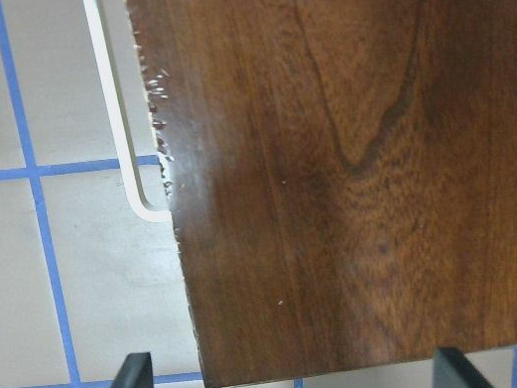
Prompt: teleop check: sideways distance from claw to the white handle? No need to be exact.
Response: For the white handle: 10 cm left.

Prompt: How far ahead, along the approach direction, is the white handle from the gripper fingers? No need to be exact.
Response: 14 cm.

